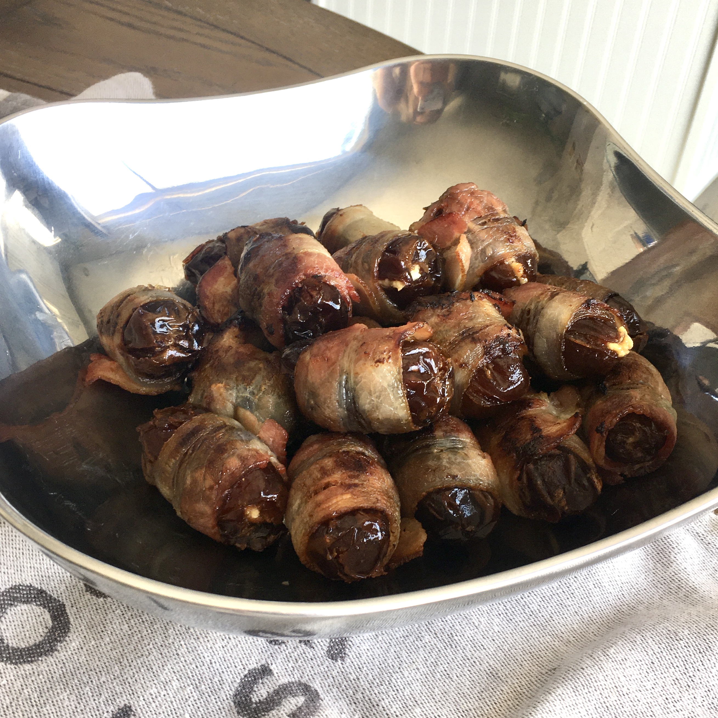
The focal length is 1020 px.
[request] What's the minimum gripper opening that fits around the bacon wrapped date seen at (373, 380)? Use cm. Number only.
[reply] 2.8
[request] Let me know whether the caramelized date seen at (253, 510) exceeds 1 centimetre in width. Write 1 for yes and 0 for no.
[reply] 1
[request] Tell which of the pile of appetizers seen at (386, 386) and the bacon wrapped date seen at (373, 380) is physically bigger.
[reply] pile of appetizers
